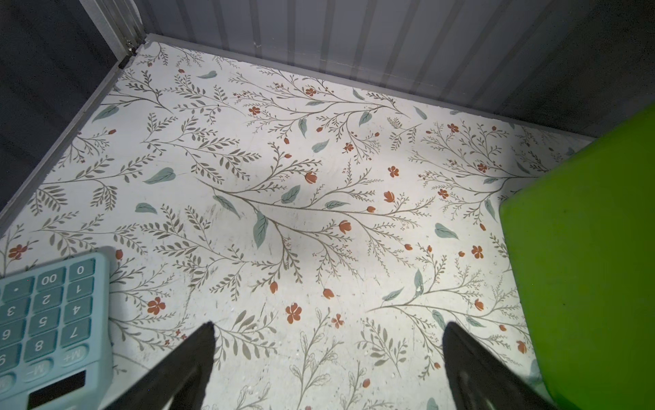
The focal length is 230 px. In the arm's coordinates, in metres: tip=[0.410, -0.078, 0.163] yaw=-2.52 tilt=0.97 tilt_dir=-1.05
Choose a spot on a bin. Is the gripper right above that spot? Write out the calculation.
Bin: pixel (585, 267)
Where the gripper would land: (303, 338)
Gap right in the picture ≈ 0.252 m
Gap up in the picture ≈ 0.051 m
Picture right, in the arm's axes = (cos(yaw), sin(yaw)) = (cos(-2.52), sin(-2.52)) = (-0.813, -0.582)
Picture up, in the arm's axes = (-sin(yaw), cos(yaw)) = (0.582, -0.813)
Move = gap right × picture right + gap up × picture up = 0.252 × (-0.813, -0.582) + 0.051 × (0.582, -0.813) = (-0.175, -0.188) m
New position = tip + move = (0.410, -0.078) + (-0.175, -0.188) = (0.235, -0.266) m
Length of the move = √((-0.175)² + (-0.188)²) = 0.257 m
Lined up (within 0.02 m)? 0.257 ≥ 0.02, so no
